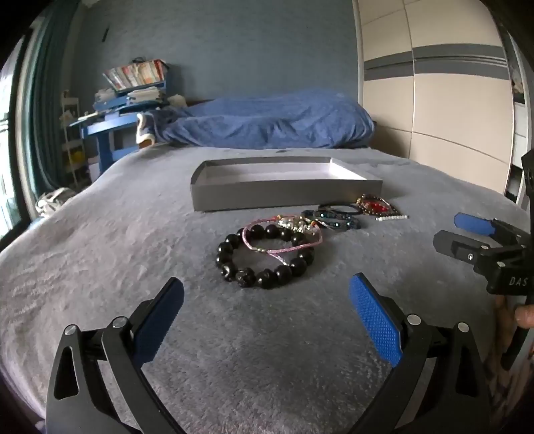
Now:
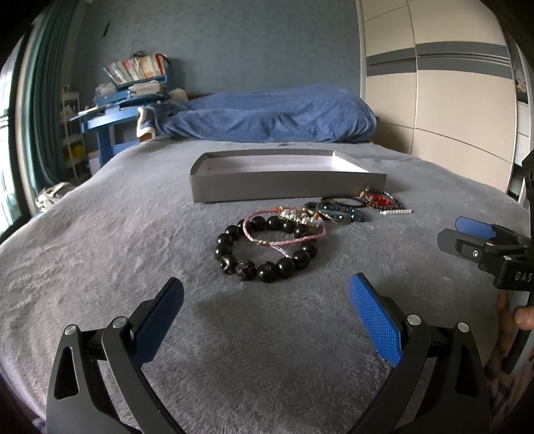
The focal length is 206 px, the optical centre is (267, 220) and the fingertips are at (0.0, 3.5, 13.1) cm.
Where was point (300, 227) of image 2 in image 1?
[297, 235]
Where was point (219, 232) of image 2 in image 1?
[220, 240]
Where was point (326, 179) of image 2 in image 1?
[323, 186]
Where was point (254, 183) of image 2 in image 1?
[253, 192]
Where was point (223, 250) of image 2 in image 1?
[223, 258]
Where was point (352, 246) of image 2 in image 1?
[348, 252]
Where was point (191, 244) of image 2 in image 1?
[192, 252]
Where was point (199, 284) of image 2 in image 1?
[200, 291]
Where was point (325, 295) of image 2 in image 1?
[320, 300]
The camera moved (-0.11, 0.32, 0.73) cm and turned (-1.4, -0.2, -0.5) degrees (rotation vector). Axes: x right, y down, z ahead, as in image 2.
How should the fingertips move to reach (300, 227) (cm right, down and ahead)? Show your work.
Same point in image 1: (297, 235)
Lens distortion: small
With the camera's turn undone = (297, 235) rotated by (1.4, 0.2, 0.5) degrees = (298, 230)
Shift in y = 230 - 227 = 3 px, too small to triangulate
Depth: about 18.5 cm
Right of the camera = (x - centre x) * depth / focal length = (300 - 267) * 18.5 / 206 = 3.0 cm
Down from the camera = (y - centre y) * depth / focal length = (227 - 220) * 18.5 / 206 = 0.6 cm
Offset = (right, down, depth) - fingertips = (3.0, 0.6, 18.5) - (0.0, 3.5, 13.1) = (3.0, -2.9, 5.4) cm
Would closing now pinch that exact spot? no
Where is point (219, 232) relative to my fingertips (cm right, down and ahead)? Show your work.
Same point in image 1: (220, 240)
Lens distortion: small
With the camera's turn undone = (220, 240) rotated by (1.4, 0.2, 0.5) degrees = (221, 235)
Shift in y = 235 - 232 = 3 px, too small to triangulate
Depth: about 19.4 cm
Right of the camera = (x - centre x) * depth / focal length = (219 - 267) * 19.4 / 206 = -4.5 cm
Down from the camera = (y - centre y) * depth / focal length = (232 - 220) * 19.4 / 206 = 1.1 cm
Offset = (right, down, depth) - fingertips = (-4.5, 1.1, 19.4) - (0.0, 3.5, 13.1) = (-4.5, -2.4, 6.3) cm
Would closing now pinch that exact spot? no
